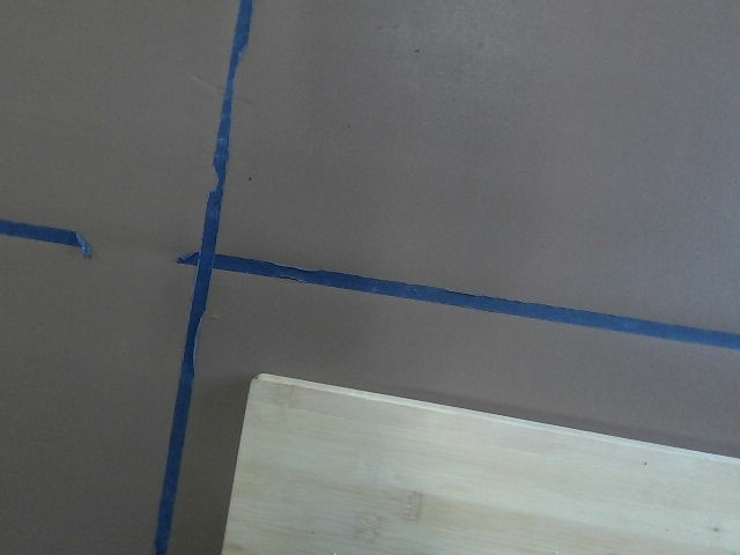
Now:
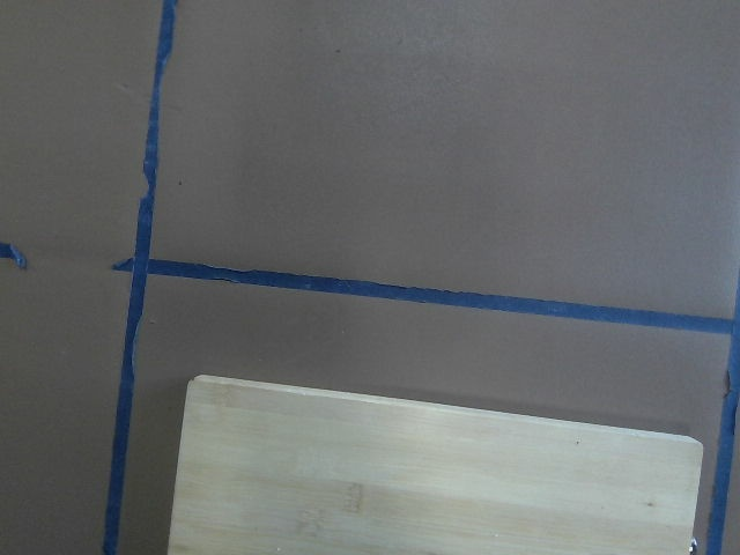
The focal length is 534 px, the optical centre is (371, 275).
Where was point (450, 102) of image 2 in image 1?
[529, 108]
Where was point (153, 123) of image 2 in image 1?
[225, 116]
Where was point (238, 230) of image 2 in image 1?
[307, 229]
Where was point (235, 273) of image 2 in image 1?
[301, 272]
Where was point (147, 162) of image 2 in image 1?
[218, 156]
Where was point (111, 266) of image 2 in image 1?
[176, 259]
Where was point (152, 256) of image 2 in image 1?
[218, 251]
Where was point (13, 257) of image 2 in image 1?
[78, 245]
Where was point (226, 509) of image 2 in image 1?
[283, 511]
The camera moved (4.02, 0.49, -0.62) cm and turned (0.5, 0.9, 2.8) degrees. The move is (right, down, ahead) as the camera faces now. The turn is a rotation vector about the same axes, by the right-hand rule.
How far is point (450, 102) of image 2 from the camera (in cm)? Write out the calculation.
Match in image 1: (529, 108)
Lens distortion: small
Corrected for the turn = (529, 108) rotated by (-0.5, -0.9, -2.8) degrees = (511, 107)
Disparity in x = 511 − 450 = 61 px
Pixels from centre = 511 − 371 = 140 px
Depth = (focal length × move right − pixels from centre × move ahead) / disparity = (534 × 4.02 − 140 × (-0.62)) / 61 = (2146.68 − (-86.8)) / 61 = 2233.48 / 61 = 36.6 cm
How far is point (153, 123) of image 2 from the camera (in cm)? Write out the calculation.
Match in image 1: (225, 116)
Lens distortion: small
Corrected for the turn = (225, 116) rotated by (-0.5, -0.9, -2.8) degrees = (209, 128)
Disparity in x = 209 − 153 = 56 px
Pixels from centre = 209 − 371 = -162 px
Depth = (focal length × move right − pixels from centre × move ahead) / disparity = (534 × 4.02 − (-162) × (-0.62)) / 56 = (2146.68 − 100.44) / 56 = 2046.24 / 56 = 36.5 cm
